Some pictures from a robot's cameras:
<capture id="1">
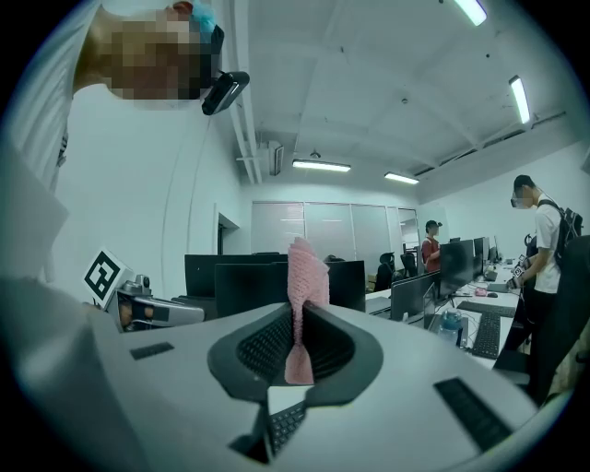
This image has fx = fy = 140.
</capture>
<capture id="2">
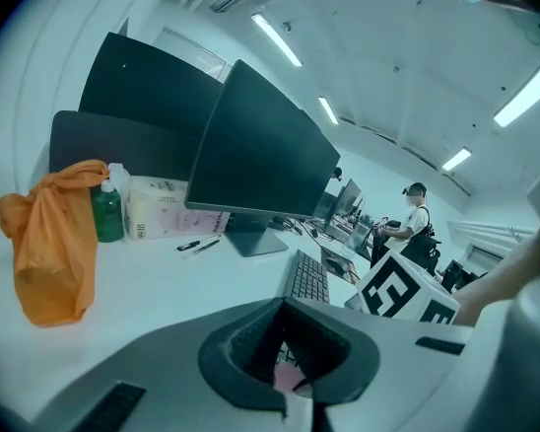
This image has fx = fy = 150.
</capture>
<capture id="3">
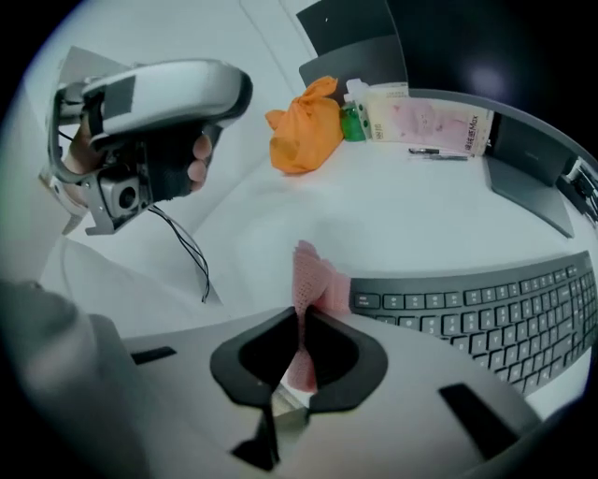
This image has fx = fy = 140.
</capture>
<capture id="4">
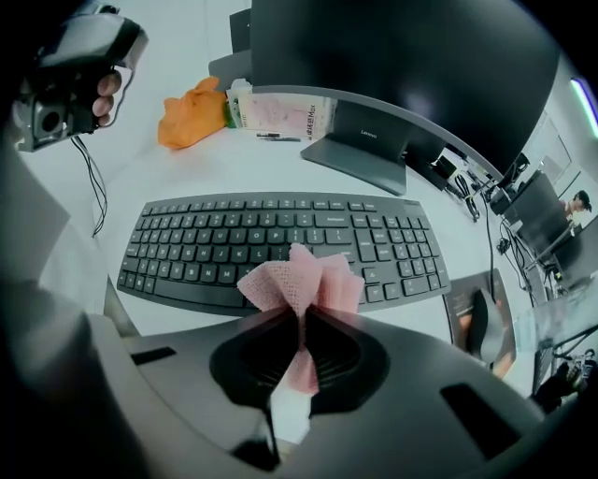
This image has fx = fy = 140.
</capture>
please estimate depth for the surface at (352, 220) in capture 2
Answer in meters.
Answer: Looks like 2.28 m.
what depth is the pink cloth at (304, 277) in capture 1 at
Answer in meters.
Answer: About 0.10 m from the camera.
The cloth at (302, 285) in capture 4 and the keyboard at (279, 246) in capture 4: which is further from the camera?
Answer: Probably the keyboard.
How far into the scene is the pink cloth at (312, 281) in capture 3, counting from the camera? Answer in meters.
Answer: Approximately 0.10 m.
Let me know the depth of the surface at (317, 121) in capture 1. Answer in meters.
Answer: The camera is 2.32 m from the surface at (317, 121) in capture 1.
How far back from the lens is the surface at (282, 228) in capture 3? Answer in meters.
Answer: 0.25 m.
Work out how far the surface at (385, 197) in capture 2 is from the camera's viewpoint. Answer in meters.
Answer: Maybe 3.84 m.
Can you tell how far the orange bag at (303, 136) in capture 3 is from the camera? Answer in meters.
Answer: Looks like 0.27 m.
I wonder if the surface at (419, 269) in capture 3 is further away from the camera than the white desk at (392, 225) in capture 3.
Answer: Nope
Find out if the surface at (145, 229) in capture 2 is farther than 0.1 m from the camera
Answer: Yep
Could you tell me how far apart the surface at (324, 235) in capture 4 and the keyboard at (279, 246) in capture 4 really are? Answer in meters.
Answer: About 0.05 m apart.
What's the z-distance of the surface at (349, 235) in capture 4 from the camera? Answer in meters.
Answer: Close to 0.14 m.
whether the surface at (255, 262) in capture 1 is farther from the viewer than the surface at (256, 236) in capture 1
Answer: Nope
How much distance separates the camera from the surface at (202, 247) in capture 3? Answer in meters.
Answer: The camera is 0.36 m from the surface at (202, 247) in capture 3.
